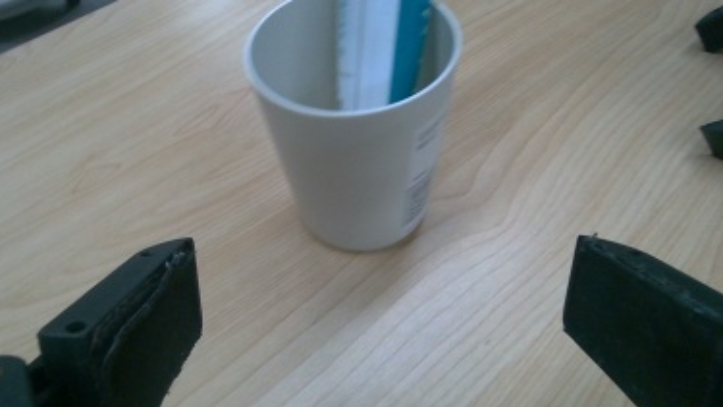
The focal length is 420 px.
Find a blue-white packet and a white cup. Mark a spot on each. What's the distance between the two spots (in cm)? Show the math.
Blue-white packet: at (382, 47), depth ≈ 15.5 cm
White cup: at (359, 135), depth ≈ 13.7 cm
Offset in the image plane ≈ 3.9 cm
Depth offset = 15.5 − 13.7 = 1.8 cm
Total distance = √(offset in the image plane² + depth offset²) = √(3.9² + 1.8²) = 4.3 cm
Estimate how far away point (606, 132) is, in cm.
24.1
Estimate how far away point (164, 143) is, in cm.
26.7
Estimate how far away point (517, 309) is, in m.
0.19
